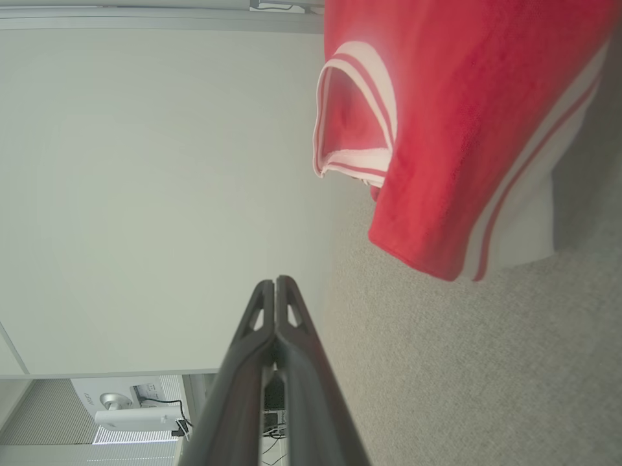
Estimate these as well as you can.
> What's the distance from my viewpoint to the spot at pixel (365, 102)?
21.4 centimeters.
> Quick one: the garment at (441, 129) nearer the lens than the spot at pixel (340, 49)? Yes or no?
Yes
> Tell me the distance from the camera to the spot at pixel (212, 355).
Roughly 92.5 centimeters.
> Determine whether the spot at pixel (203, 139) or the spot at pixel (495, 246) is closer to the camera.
Pretty sure it's the spot at pixel (495, 246).
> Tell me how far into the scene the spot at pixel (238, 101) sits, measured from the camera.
About 68.8 centimeters.
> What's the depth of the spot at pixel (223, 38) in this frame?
63.2 centimeters.
